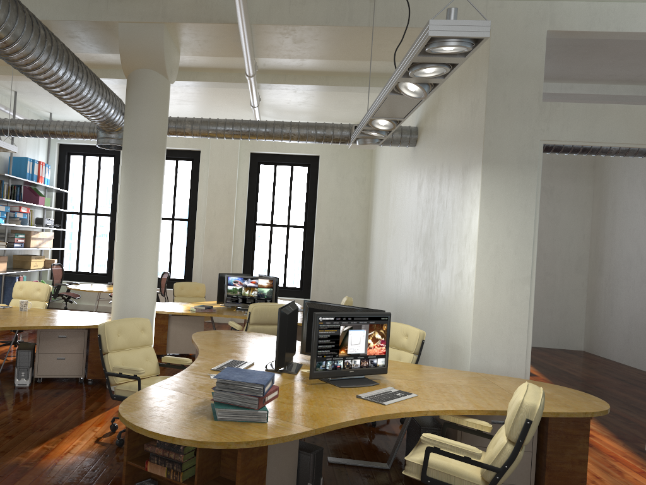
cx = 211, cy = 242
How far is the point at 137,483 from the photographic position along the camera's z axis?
3.52 m

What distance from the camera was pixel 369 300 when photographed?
38.4ft

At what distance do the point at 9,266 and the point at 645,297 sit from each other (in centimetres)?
1228

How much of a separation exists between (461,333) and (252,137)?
4.39 meters

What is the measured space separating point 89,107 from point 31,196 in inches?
209

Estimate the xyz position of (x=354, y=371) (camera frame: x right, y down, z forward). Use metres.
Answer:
(1.13, 1.02, 4.42)

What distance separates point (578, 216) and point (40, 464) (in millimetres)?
12324

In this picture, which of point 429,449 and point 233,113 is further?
point 233,113

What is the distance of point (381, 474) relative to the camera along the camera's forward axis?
4.49 m

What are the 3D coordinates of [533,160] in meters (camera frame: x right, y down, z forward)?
(3.26, -0.83, 5.66)

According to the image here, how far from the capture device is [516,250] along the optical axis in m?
5.67

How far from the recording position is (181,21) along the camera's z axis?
240 inches

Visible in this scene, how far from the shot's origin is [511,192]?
568 cm

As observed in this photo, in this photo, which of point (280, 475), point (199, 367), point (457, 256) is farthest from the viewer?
point (457, 256)

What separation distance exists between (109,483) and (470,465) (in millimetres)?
2418

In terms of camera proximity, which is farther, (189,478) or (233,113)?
(233,113)

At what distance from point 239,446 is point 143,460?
882 mm

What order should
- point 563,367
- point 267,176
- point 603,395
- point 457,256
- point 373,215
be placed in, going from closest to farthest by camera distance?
point 457,256 → point 603,395 → point 563,367 → point 373,215 → point 267,176

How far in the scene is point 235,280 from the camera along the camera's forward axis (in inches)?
352

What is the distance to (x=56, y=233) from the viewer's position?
13604 mm

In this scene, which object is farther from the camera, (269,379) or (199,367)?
(199,367)

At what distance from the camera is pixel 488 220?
5.70 metres

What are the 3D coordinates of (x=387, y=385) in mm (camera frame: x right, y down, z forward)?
(1384, 1121, 4390)
